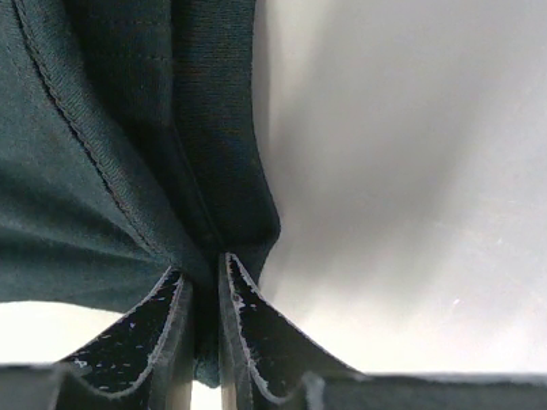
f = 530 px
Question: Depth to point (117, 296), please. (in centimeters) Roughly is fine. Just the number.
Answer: 17

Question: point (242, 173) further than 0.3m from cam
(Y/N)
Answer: N.

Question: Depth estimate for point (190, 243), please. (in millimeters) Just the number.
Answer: 143

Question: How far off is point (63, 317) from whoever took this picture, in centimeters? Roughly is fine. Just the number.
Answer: 18

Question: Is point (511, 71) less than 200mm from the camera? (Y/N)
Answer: Y.

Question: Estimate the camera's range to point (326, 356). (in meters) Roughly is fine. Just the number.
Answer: 0.08

